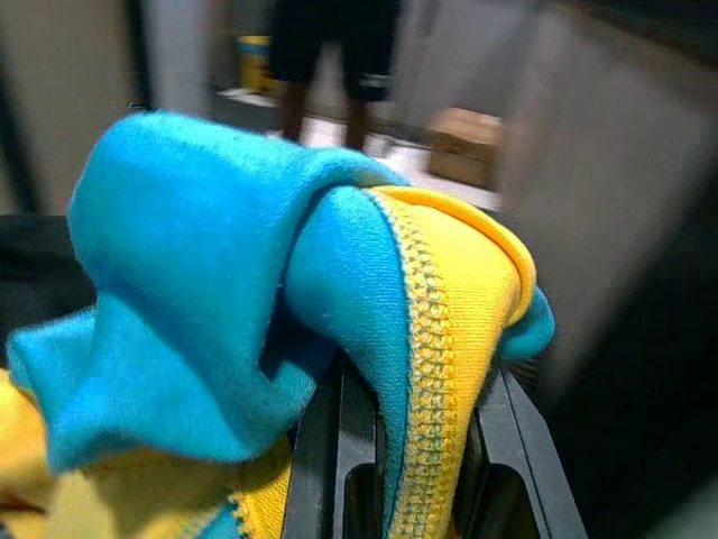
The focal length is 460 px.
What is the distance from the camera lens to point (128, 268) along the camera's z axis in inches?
2.94

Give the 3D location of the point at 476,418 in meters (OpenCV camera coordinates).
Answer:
(0.019, 0.024, 0.073)

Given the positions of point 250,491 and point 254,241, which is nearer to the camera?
point 254,241

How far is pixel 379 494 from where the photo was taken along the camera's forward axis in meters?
0.066

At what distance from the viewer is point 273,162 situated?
73mm

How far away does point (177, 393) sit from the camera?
2.94 inches

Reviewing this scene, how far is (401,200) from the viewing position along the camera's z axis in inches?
3.14

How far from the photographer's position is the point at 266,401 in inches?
2.88

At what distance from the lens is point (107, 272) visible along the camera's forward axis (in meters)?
0.077

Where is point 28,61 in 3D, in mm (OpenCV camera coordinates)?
(-637, -397, 889)

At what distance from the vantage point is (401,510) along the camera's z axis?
6.8 centimetres

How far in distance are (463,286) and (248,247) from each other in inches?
1.30

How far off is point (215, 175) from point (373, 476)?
5.1 centimetres

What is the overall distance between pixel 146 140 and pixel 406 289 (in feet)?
0.163

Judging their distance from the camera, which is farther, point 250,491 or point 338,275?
point 250,491

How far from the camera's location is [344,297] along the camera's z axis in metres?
0.067

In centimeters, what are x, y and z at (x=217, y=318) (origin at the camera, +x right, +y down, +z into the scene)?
(-2.1, 0.8, 6.9)

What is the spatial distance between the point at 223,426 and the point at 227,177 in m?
0.040
